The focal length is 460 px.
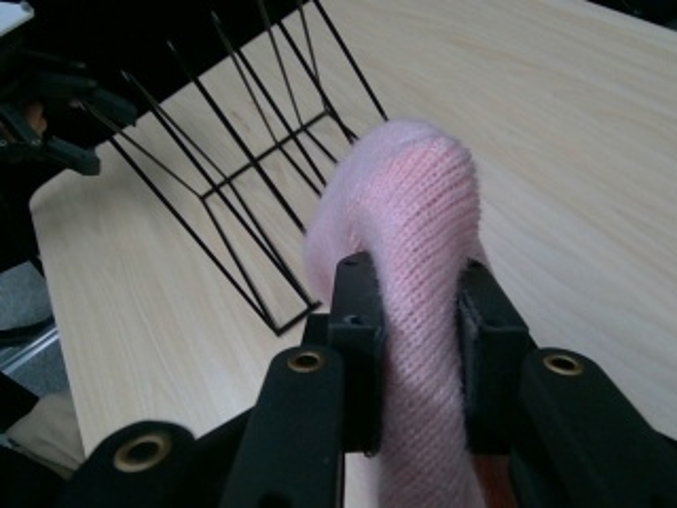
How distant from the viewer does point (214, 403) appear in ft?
1.135

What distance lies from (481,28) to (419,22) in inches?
2.94

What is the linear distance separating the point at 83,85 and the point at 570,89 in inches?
17.46

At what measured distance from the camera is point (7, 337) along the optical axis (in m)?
1.300

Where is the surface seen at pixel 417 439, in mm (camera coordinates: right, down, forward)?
(13, 31, 75)

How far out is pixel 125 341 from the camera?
1.331ft

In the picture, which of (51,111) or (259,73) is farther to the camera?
(259,73)

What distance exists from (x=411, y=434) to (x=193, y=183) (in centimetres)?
45.6

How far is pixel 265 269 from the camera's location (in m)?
0.396

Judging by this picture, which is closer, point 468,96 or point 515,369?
point 515,369

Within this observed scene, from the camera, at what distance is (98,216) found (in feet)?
1.675

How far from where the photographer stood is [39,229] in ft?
1.754

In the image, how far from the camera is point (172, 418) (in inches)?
13.83

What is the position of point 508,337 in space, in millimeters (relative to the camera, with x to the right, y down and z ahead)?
(27, 13, 71)

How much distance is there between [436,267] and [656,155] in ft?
1.131

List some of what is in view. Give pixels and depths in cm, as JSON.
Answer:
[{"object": "hat", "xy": [411, 244], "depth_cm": 8.2}]

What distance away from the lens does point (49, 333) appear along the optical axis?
1.336m

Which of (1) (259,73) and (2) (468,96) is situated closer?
(2) (468,96)
